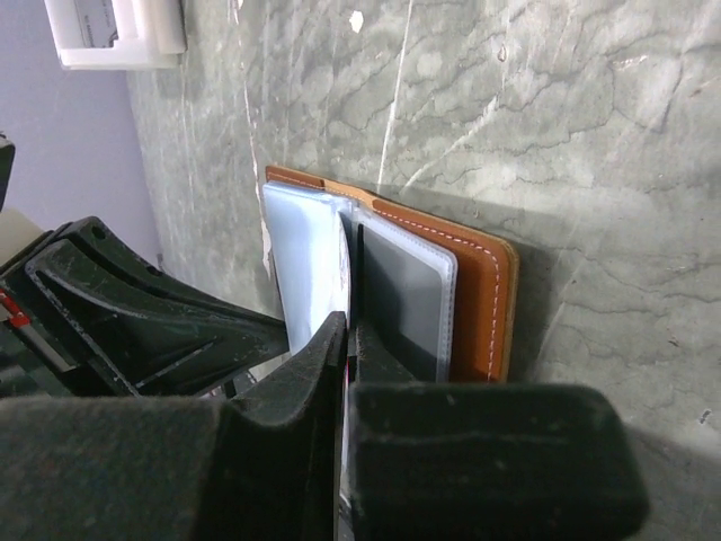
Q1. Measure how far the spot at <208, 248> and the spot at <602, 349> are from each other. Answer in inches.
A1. 14.4

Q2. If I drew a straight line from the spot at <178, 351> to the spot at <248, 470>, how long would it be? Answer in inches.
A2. 8.2

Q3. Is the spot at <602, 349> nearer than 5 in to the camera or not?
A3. Yes

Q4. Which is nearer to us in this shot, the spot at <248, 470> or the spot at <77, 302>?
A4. spot at <248, 470>

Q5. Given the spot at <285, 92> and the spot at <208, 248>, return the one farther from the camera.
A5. spot at <208, 248>

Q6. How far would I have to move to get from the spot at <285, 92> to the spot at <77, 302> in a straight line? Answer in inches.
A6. 5.3

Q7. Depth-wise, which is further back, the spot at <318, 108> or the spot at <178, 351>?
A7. spot at <178, 351>

